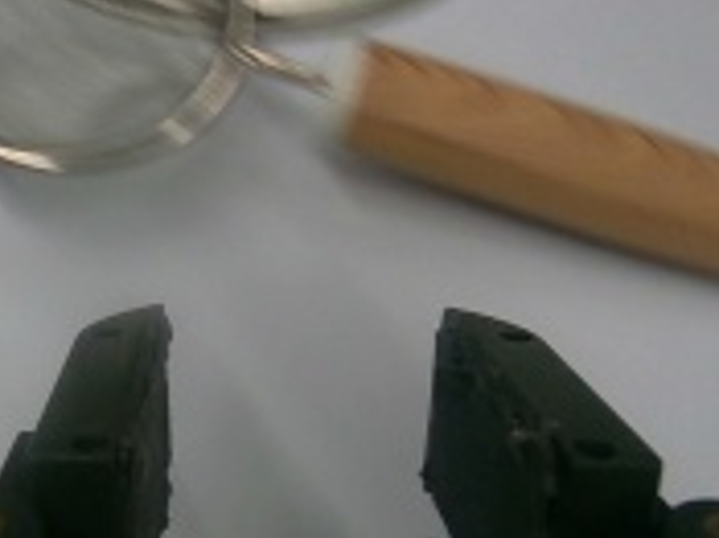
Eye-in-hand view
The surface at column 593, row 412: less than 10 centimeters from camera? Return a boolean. true
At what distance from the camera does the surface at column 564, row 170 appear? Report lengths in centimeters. It's about 17 centimeters away.
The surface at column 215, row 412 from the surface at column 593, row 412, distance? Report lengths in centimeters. ~9 centimeters
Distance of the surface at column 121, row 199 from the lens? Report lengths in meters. Its depth is about 0.17 meters.
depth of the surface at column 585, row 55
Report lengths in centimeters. Close to 22 centimeters.
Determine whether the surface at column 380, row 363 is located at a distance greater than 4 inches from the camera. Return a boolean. true
